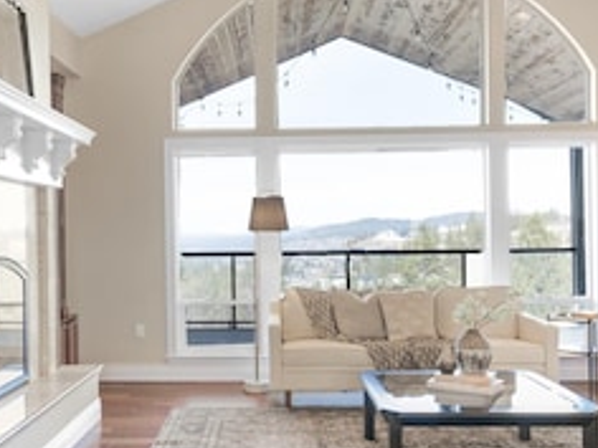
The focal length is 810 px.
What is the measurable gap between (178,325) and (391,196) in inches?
85.5

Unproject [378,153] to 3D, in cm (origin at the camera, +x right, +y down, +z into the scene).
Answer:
(68, -61, 714)

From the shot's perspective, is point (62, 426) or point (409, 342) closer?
point (62, 426)

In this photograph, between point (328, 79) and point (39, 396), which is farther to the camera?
point (328, 79)

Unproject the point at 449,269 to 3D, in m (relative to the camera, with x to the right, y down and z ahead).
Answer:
(1.29, 0.41, 7.15)

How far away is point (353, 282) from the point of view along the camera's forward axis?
7.10m

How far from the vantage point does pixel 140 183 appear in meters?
6.93

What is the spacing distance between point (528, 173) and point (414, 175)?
3.23ft

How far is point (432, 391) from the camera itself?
411 cm

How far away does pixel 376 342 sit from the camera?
5840mm

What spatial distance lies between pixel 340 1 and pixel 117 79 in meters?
2.04

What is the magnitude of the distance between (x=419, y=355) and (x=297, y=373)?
2.84ft

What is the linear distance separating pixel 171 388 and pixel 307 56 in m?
3.07

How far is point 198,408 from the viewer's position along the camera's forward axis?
5701 millimetres

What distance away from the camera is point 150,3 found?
6797 millimetres

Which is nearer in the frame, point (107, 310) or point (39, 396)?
point (39, 396)

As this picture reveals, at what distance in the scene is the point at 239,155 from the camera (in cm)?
708

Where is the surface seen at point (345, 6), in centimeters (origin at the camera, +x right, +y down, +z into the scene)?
(38, -187, 711)

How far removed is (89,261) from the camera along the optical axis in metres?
6.88

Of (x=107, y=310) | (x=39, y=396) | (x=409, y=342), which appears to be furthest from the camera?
(x=107, y=310)

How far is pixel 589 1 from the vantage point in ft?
23.5

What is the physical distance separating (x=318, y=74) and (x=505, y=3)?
174 centimetres

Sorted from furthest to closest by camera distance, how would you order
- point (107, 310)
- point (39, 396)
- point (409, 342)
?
point (107, 310) > point (409, 342) > point (39, 396)
